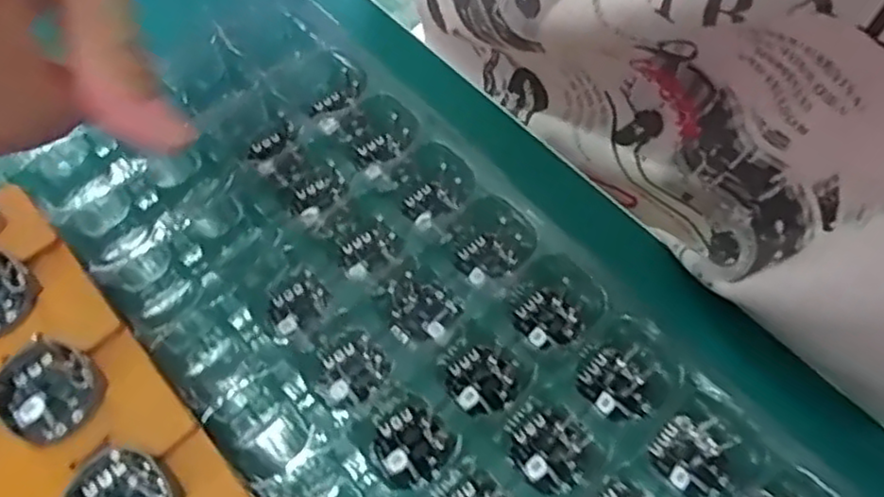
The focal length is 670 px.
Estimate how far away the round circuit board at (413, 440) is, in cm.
22.2
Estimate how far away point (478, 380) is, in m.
0.23
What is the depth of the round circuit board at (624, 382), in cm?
23.0
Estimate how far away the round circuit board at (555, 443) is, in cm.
22.1
